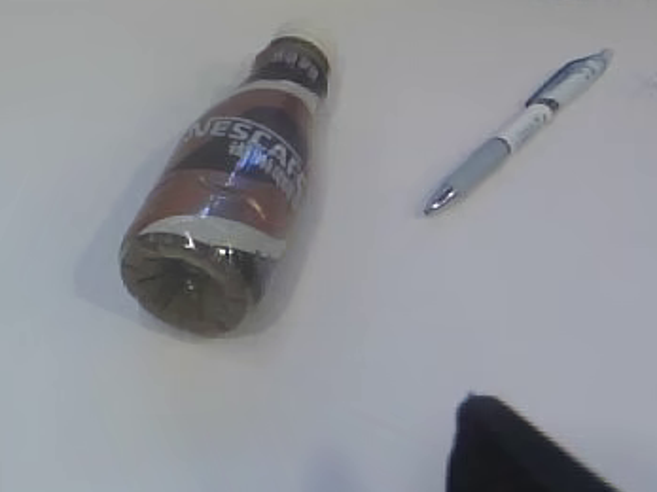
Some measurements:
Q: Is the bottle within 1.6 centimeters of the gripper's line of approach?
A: nope
